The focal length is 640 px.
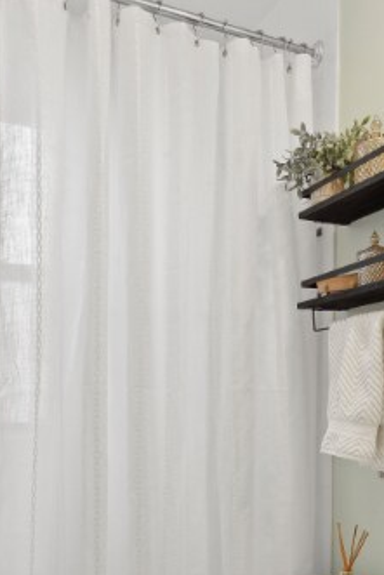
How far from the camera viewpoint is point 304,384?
1.78m

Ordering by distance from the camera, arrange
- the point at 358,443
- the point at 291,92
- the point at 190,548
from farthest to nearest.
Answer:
the point at 291,92 → the point at 190,548 → the point at 358,443

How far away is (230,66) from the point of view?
1892mm

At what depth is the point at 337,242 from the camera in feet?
6.02

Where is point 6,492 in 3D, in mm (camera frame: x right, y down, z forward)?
(-427, 473, 1462)

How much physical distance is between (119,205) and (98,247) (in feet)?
0.50

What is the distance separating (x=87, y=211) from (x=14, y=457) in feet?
2.00

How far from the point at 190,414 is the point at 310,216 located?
595 millimetres

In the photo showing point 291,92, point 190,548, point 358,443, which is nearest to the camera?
point 358,443

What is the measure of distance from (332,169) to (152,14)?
67 cm

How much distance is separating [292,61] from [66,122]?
0.67m

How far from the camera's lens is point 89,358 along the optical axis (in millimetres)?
1575

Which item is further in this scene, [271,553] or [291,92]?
[291,92]

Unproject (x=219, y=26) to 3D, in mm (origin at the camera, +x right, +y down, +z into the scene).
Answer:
(84, -661, 1882)

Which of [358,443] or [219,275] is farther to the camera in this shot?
[219,275]

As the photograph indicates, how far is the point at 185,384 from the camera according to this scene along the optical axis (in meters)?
1.67

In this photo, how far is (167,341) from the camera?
1.67 m

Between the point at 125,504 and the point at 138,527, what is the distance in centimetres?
6

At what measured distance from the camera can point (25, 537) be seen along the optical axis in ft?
4.76

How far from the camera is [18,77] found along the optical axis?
1.69 meters

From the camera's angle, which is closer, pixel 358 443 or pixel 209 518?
pixel 358 443

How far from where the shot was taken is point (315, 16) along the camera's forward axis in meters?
2.02

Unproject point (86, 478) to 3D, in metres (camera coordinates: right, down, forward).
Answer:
(-0.26, 0.46, 1.52)
